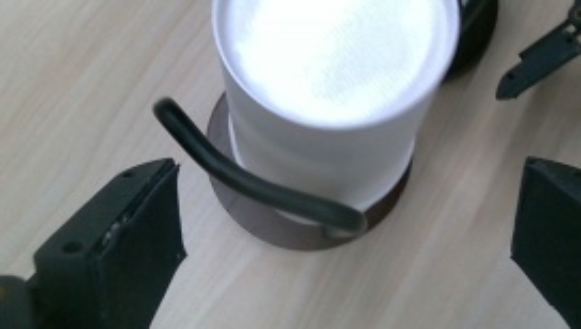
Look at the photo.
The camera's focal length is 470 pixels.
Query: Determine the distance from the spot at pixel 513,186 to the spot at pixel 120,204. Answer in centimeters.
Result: ~22.4 cm
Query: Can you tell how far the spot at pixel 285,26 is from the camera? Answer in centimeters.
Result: ~11.4 cm
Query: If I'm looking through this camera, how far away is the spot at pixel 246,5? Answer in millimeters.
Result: ~115 mm
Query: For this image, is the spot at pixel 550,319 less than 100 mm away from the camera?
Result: nope
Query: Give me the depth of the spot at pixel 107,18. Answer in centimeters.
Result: ~27.1 cm
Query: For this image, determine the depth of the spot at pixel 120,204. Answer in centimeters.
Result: ~7.7 cm
